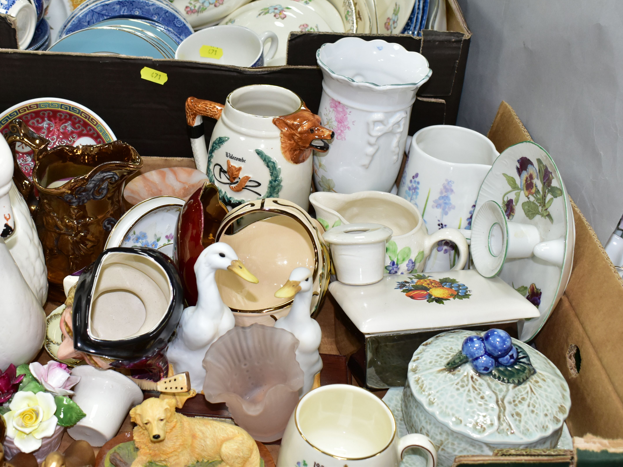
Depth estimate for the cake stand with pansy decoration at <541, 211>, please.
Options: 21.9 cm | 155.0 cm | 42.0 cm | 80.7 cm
80.7 cm
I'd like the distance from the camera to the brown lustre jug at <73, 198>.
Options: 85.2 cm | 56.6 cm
85.2 cm
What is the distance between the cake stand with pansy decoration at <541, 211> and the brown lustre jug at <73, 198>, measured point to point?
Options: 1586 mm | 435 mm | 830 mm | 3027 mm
435 mm
